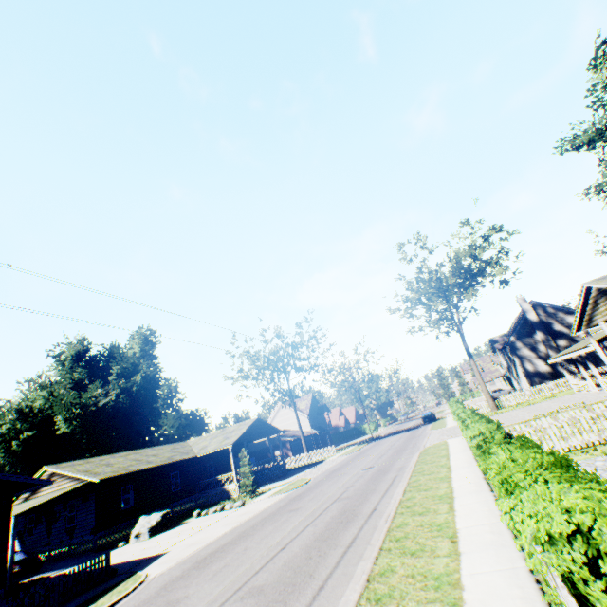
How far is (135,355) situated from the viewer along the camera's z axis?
4688 cm

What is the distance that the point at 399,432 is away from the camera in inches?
1825

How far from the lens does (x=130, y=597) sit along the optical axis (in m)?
10.1

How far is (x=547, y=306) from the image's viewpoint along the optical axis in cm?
4088

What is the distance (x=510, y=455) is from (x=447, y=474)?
8.08 meters

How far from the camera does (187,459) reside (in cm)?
3095

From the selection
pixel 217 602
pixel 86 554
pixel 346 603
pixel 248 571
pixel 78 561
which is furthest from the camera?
pixel 86 554

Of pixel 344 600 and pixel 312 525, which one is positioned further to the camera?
pixel 312 525

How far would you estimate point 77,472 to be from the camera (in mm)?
23172

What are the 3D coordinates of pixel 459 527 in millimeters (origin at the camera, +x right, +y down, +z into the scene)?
(3886, 5586, 7559)

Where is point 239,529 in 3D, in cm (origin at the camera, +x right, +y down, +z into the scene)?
(-311, 1101, 1477)

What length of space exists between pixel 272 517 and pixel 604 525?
52.4 feet

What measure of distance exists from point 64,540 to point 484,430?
29761 mm

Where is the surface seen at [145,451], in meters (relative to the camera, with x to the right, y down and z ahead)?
(-16.23, 15.25, 31.19)

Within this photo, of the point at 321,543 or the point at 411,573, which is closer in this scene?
the point at 411,573

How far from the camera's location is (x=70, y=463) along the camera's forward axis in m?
25.8

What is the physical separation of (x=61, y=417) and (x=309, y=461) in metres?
33.7

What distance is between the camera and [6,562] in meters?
12.2

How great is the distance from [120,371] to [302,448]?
32.5 metres

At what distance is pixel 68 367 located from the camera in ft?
161

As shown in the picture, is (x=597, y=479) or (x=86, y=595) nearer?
(x=597, y=479)

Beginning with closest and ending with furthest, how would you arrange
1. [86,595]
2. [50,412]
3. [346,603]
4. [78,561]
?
[346,603] < [86,595] < [78,561] < [50,412]

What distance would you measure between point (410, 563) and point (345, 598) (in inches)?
60.5
